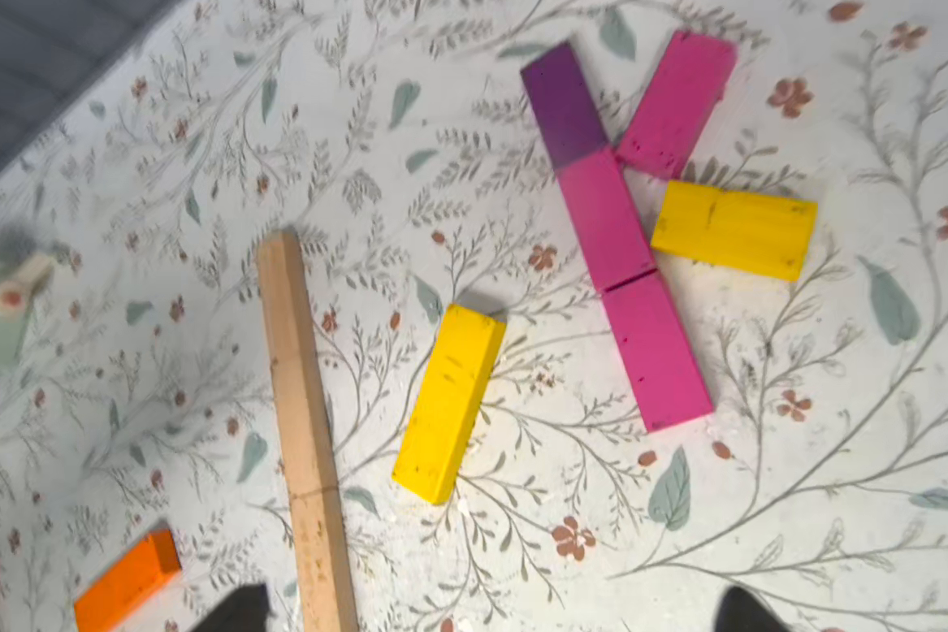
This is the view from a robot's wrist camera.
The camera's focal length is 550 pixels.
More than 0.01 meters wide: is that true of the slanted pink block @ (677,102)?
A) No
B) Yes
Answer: B
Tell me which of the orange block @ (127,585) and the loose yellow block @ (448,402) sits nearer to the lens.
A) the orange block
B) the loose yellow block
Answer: B
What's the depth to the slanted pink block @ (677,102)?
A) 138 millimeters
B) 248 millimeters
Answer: B
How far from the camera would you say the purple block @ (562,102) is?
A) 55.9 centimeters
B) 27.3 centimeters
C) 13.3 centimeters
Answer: B
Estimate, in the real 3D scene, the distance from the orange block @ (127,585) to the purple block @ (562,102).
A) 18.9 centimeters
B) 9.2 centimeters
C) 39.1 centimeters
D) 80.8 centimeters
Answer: C
